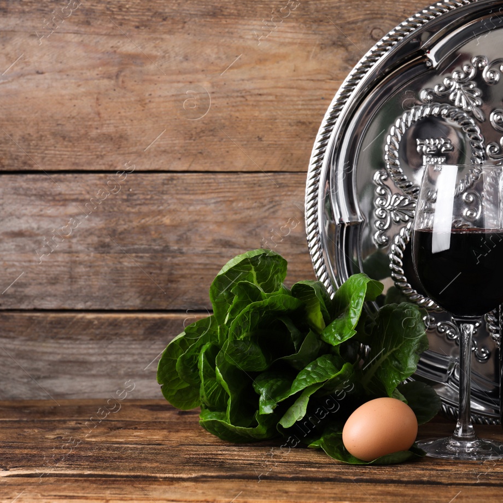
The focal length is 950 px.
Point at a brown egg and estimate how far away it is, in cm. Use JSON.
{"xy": [380, 428], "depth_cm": 64.3}
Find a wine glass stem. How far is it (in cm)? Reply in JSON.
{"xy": [466, 384], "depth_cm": 68.5}
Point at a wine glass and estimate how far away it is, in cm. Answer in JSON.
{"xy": [466, 269], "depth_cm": 65.1}
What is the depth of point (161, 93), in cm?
86.1
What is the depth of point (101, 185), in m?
0.867
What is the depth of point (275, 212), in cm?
86.4
